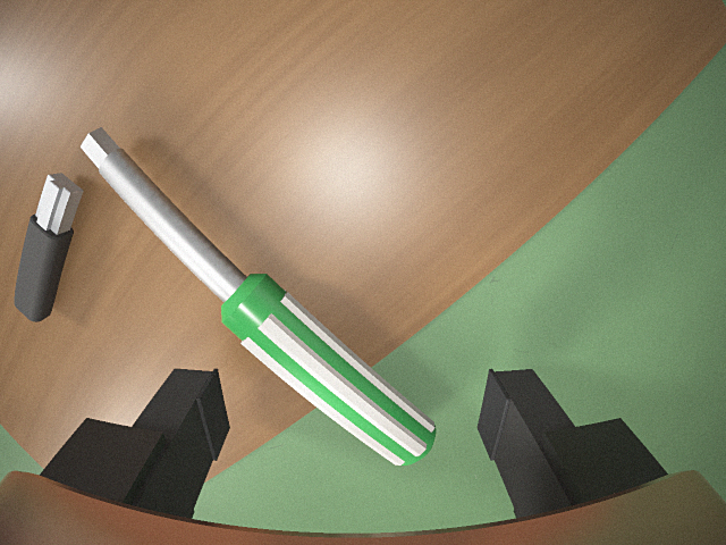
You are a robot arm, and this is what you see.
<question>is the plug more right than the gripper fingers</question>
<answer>No</answer>
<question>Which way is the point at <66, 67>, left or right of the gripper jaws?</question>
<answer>Left</answer>
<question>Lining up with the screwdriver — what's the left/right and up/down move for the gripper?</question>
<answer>19 millimeters to the left, 30 millimeters up</answer>
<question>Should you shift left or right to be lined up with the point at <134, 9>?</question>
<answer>Left</answer>
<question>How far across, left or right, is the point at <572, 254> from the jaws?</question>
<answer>67 millimeters to the right</answer>
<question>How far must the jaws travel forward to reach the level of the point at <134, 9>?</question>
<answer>About 11 millimeters</answer>
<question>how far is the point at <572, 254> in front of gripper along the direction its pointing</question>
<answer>About 11 millimeters</answer>
